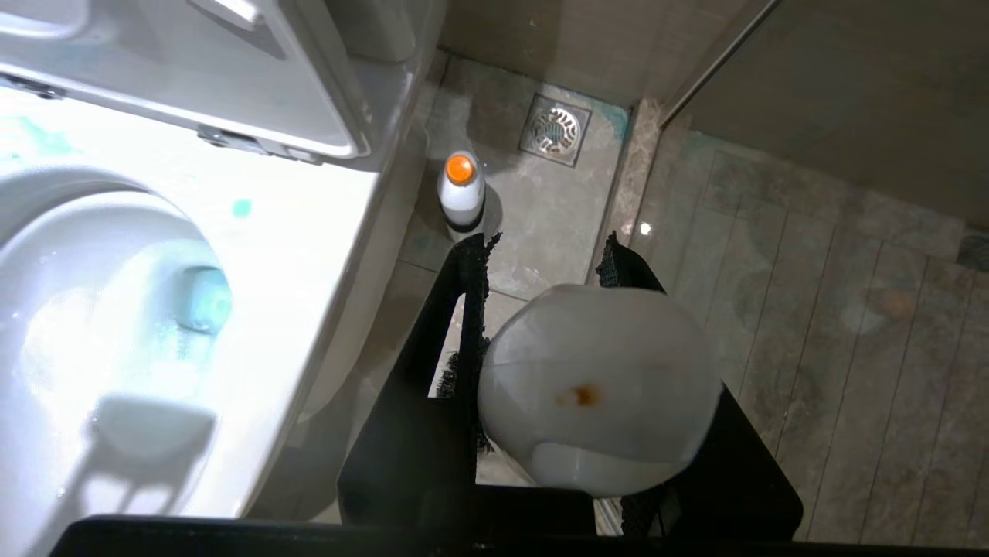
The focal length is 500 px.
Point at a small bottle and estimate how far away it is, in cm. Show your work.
Pixel: (461, 179)
Edges: (439, 200), (484, 189)
Apparent size = sqrt((484 - 439)^2 + (200 - 189)^2) = 46 px
True size ≈ 5.6 cm
Depth = focal length * true size / apparent size = 500 * 5.6 / 46 = 60.9 cm
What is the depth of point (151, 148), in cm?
39.8
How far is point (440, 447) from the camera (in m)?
0.08
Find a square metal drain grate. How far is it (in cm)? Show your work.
Pixel: (558, 121)
Edges: (526, 121), (583, 139)
Apparent size = sqrt((583 - 526)^2 + (139 - 121)^2) = 60 px
True size ≈ 10.0 cm
Depth = focal length * true size / apparent size = 500 * 10.0 / 60 = 83.3 cm
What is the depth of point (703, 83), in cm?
64.8
